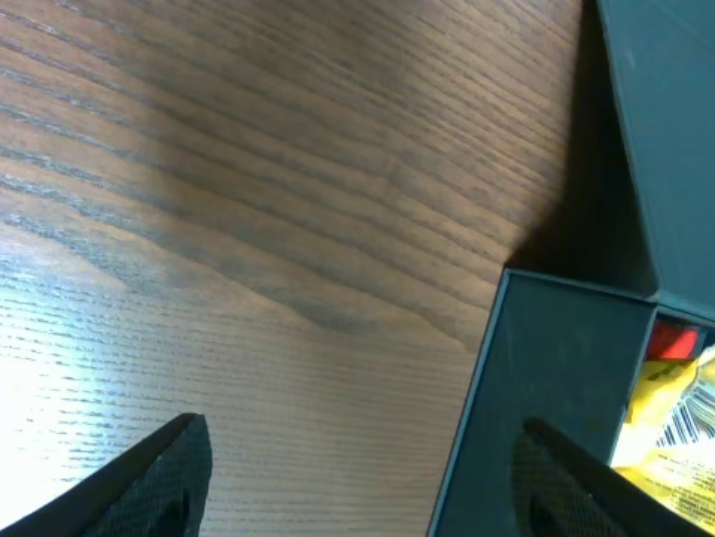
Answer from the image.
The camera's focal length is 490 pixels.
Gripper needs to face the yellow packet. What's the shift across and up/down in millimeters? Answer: 150 right / 95 down
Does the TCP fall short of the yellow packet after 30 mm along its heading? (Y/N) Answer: Y.
